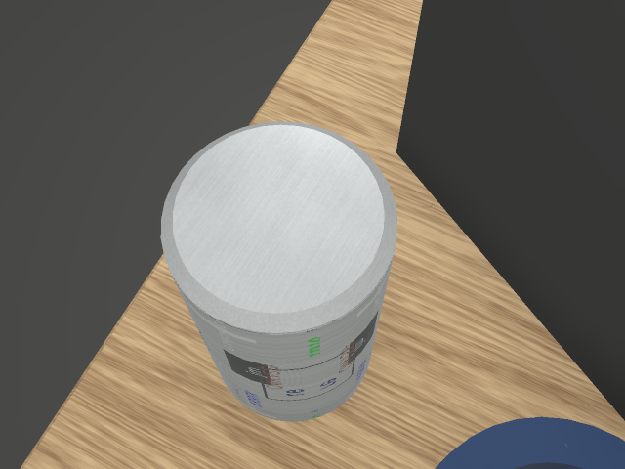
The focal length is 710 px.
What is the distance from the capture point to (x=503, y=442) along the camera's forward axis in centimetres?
26.2

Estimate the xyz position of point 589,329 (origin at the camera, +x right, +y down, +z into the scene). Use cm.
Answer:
(10.7, 3.7, 27.5)

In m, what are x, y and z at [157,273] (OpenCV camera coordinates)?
(-0.070, 0.017, 0.319)

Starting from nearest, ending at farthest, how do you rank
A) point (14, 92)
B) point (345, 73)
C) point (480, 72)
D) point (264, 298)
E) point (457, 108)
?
point (264, 298) < point (480, 72) < point (457, 108) < point (345, 73) < point (14, 92)

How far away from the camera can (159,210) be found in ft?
3.932

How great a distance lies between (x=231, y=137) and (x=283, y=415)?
122 millimetres

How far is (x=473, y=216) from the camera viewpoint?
0.310m

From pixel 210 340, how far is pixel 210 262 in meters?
0.039

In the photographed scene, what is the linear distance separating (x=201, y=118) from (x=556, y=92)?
1.110 metres

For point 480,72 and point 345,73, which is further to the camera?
point 345,73

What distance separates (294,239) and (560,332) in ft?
0.515

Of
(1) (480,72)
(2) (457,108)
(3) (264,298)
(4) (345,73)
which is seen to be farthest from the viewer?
(4) (345,73)

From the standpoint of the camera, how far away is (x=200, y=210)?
0.638 ft

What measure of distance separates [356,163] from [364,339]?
6.0cm

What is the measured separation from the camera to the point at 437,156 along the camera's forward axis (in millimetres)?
310

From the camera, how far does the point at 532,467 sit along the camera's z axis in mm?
269

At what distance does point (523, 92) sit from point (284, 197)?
3.63 inches

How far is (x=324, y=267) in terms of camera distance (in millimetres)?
187

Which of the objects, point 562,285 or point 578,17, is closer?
point 578,17

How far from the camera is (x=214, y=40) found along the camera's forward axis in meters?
1.359

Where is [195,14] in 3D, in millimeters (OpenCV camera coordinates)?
(-229, -431, 1389)

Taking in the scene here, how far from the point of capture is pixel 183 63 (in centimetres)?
133.5
